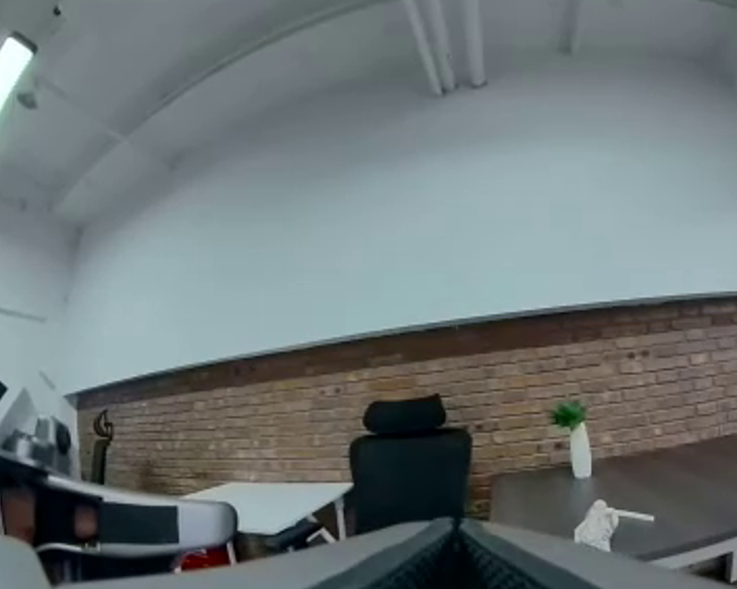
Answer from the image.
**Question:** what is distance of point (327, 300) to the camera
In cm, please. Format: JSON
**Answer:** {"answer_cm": 157.5}

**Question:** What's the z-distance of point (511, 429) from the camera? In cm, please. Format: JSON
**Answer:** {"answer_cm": 117.4}

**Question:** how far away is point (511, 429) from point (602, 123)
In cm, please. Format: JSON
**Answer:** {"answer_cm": 169.1}

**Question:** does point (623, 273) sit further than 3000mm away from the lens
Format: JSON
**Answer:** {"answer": false}

